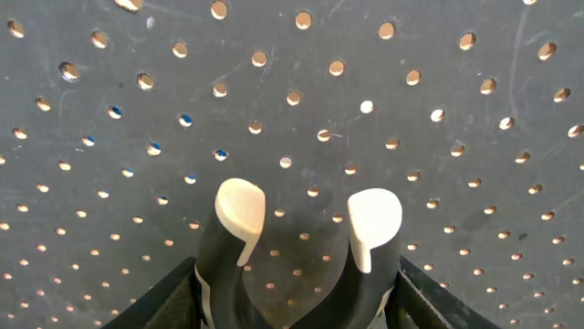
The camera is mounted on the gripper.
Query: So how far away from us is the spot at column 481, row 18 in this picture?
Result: Roughly 0.092 m
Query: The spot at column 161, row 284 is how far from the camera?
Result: Roughly 0.082 m
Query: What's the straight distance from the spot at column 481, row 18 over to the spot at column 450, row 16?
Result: Roughly 0.010 m
